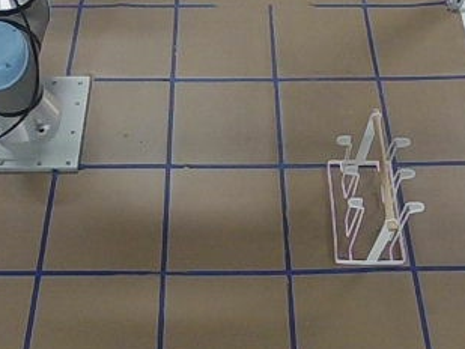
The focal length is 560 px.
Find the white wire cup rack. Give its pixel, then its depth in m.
(369, 218), 1.115 m
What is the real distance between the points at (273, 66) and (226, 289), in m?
0.562
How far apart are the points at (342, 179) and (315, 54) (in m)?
0.355
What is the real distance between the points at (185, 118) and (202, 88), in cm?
9.4
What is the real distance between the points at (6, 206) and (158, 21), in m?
0.596
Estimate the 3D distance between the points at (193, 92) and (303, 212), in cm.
38.8
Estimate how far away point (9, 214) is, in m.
1.127
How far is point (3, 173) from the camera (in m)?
1.173
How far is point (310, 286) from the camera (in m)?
1.048
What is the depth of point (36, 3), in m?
1.095
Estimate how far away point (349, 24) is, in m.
1.382
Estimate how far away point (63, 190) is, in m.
1.154
